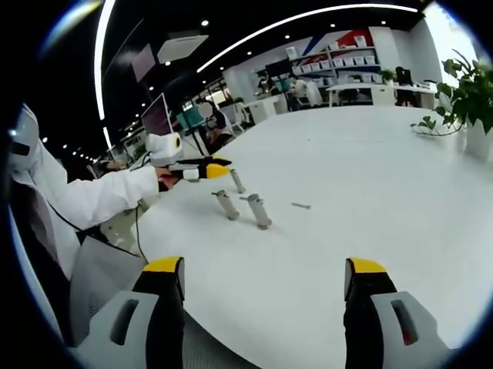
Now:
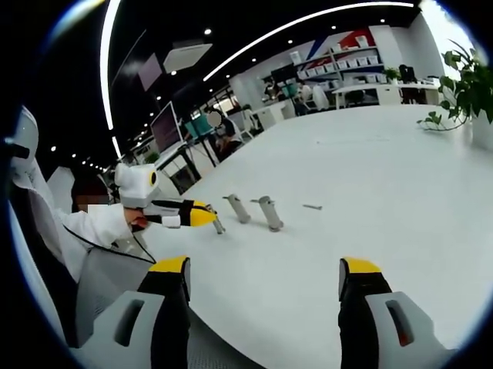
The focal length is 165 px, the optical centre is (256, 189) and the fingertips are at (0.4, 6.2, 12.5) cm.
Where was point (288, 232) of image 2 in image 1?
[276, 230]
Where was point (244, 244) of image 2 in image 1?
[232, 241]
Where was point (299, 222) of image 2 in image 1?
[287, 221]
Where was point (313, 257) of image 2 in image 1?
[302, 257]
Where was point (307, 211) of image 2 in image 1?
[296, 210]
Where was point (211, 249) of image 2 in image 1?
[200, 245]
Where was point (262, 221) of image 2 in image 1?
[250, 219]
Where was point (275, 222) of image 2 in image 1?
[263, 220]
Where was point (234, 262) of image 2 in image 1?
[222, 259]
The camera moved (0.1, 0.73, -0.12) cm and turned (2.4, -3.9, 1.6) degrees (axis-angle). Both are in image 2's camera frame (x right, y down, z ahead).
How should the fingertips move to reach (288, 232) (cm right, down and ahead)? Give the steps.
Match in image 1: (276, 230)
Lens distortion: small
Corrected for the turn = (276, 230) rotated by (-2.4, 3.9, -1.6) degrees = (289, 237)
Shift in y = 237 - 232 = 5 px, too small to triangulate
Estimated depth ≈ 26.3 cm
Right of the camera ≈ 5.3 cm
Down from the camera ≈ 7.2 cm
From the fingertips = (right, down, depth) - fingertips = (5.3, 7.2, 26.3) - (0.4, 6.2, 12.5) = (4.9, 1.0, 13.8) cm
Between the fingers? no
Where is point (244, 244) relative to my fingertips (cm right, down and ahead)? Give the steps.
Match in image 1: (232, 241)
Lens distortion: small
Corrected for the turn = (232, 241) rotated by (-2.4, 3.9, -1.6) degrees = (245, 249)
Shift in y = 249 - 244 = 5 px, too small to triangulate
Estimated depth ≈ 27.8 cm
Right of the camera ≈ -2.1 cm
Down from the camera ≈ 9.9 cm
From the fingertips = (right, down, depth) - fingertips = (-2.1, 9.9, 27.8) - (0.4, 6.2, 12.5) = (-2.5, 3.7, 15.3) cm
Between the fingers? no
